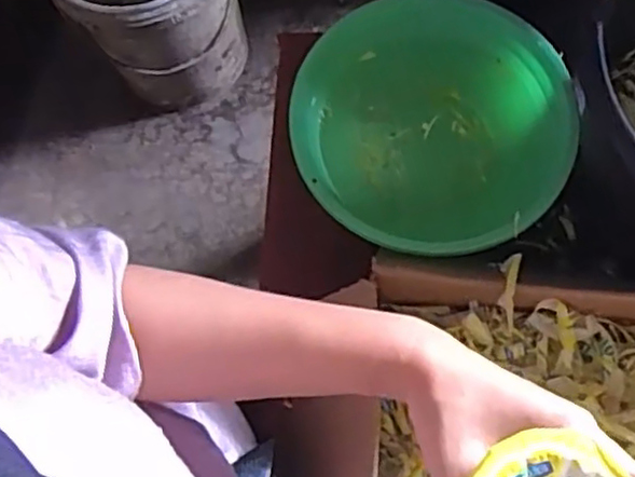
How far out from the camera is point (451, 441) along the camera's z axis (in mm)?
310

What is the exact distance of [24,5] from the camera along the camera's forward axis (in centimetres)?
125.6

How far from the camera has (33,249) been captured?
1.071 feet

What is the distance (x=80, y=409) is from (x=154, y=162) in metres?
1.169

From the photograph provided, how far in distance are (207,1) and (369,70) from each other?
577mm

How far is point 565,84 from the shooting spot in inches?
23.41

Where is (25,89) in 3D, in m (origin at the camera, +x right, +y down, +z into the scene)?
(-0.551, -0.284, 1.354)

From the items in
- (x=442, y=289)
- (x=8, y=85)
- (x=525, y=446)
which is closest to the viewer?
(x=525, y=446)

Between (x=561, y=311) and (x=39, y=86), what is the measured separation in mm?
1145

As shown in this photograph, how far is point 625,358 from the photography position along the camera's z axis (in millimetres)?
533

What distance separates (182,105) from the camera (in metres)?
1.413

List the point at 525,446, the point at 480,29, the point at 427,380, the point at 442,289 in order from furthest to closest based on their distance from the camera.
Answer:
1. the point at 480,29
2. the point at 442,289
3. the point at 427,380
4. the point at 525,446

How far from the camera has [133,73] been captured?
134.8 centimetres

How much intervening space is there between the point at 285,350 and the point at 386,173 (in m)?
0.333

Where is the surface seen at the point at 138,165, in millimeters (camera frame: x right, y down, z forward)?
(-350, -144, 1406)

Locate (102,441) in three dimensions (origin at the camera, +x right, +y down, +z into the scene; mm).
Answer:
(-84, 80, 289)

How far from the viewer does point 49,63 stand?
52.60 inches

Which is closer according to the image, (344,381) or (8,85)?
(344,381)

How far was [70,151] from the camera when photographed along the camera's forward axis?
140.1 cm

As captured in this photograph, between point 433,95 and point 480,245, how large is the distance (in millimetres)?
176

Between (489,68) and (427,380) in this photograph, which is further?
(489,68)

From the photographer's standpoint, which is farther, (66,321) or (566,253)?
(566,253)

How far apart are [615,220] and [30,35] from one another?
1098 millimetres
